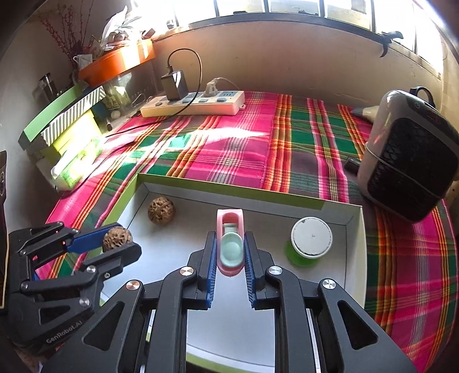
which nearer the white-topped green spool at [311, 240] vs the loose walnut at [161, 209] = white-topped green spool
